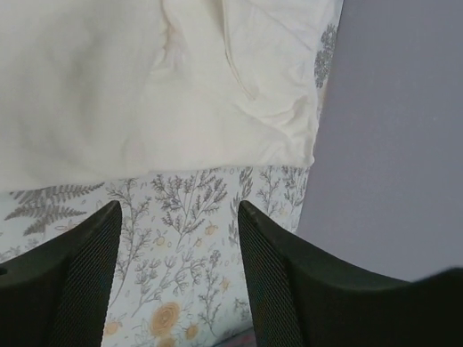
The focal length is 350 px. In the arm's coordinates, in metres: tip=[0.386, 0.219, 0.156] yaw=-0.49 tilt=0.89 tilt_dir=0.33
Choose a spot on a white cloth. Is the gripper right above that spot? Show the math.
White cloth: at (45, 73)
Where the gripper would land: (54, 149)
Gap right in the image ≈ -0.001 m
Gap up in the image ≈ 0.054 m
Image right, in the arm's axes = (cos(yaw), sin(yaw)) = (cos(-0.49), sin(-0.49)) = (0.882, -0.471)
Image up, in the arm's axes = (-sin(yaw), cos(yaw)) = (0.471, 0.882)
Move = gap right * image right + gap up * image up = -0.001 * (0.882, -0.471) + 0.054 * (0.471, 0.882) = (0.025, 0.048) m
New position = tip + move = (0.386, 0.219) + (0.025, 0.048) = (0.411, 0.267) m
Distance to move = sqrt(0.025^2 + 0.048^2) = 0.054 m
Lined up (within 0.02 m)? 0.054 >= 0.02, so no
